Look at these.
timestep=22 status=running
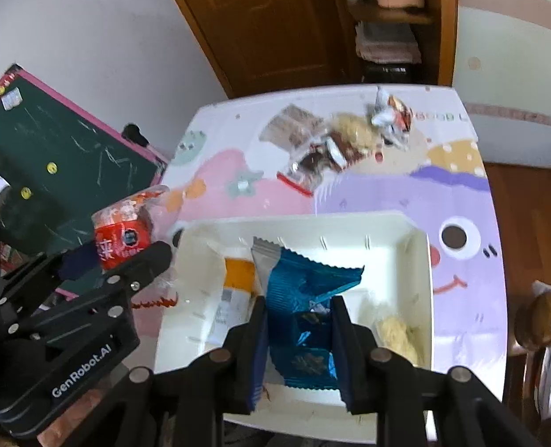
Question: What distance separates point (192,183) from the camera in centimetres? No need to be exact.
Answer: approximately 54 cm

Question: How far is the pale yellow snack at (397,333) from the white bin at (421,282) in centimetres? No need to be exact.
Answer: approximately 6 cm

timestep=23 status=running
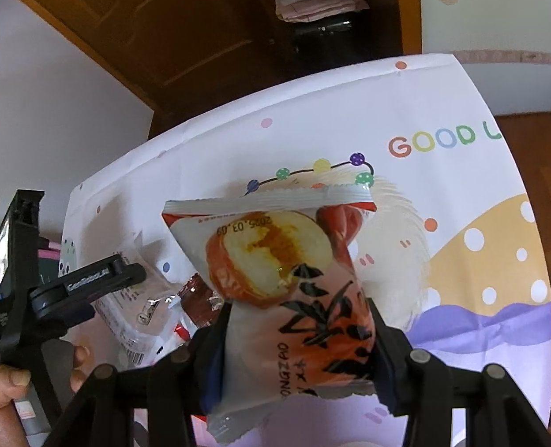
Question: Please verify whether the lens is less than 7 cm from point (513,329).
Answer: no

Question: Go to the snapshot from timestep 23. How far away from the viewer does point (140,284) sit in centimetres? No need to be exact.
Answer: approximately 20 cm

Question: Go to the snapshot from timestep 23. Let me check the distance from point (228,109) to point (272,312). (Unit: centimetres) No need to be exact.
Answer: approximately 26 cm

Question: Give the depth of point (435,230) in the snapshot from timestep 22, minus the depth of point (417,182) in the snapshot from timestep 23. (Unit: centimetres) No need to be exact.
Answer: 15 cm

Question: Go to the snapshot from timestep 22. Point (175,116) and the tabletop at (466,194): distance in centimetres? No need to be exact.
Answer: approximately 136 cm

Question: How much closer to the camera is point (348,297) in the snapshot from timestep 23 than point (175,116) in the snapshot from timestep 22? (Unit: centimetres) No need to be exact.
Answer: 120 cm

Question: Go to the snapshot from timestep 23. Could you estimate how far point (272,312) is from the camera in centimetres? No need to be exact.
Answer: approximately 9 cm

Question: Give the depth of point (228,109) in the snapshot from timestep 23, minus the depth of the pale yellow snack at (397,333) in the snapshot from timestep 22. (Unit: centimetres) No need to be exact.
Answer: 6 cm

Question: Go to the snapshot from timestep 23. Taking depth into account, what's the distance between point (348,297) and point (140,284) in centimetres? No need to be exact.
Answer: approximately 19 cm

